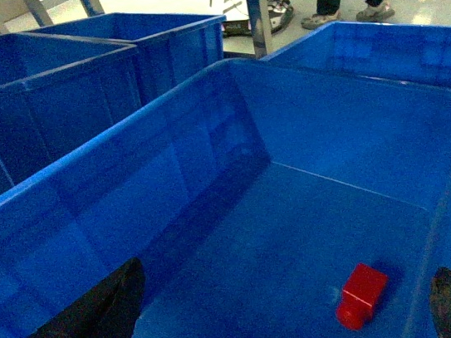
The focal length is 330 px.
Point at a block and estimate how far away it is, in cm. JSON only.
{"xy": [362, 294], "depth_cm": 30.1}
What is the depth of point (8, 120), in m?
0.48
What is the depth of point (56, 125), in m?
0.54
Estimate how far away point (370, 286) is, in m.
0.31
